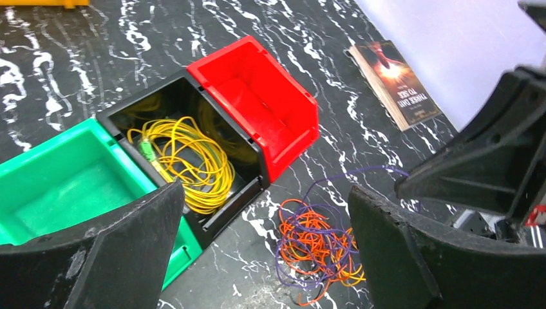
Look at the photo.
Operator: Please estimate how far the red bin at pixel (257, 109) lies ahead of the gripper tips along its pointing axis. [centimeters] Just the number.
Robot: 26.5
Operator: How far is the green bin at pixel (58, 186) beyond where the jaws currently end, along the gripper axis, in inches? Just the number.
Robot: 3.6
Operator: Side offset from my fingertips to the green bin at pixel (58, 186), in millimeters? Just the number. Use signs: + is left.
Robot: +234
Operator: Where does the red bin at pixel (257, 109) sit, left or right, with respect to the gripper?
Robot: left
